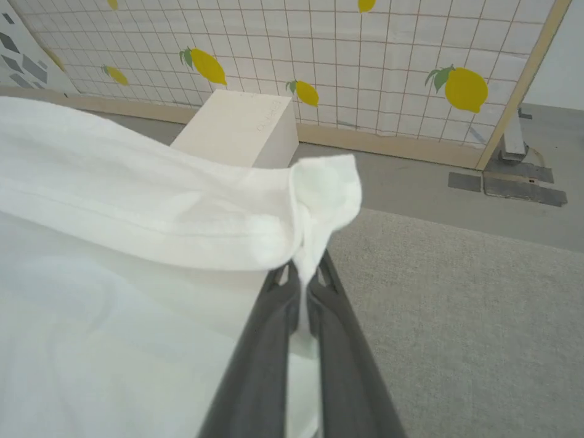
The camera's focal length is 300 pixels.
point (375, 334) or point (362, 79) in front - Point (375, 334)
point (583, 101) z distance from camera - 68.3 centimeters
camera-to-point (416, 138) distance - 71.1 centimeters
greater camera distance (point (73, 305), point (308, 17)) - Point (308, 17)
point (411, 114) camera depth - 66.8 centimeters
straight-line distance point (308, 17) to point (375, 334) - 60.5 centimeters
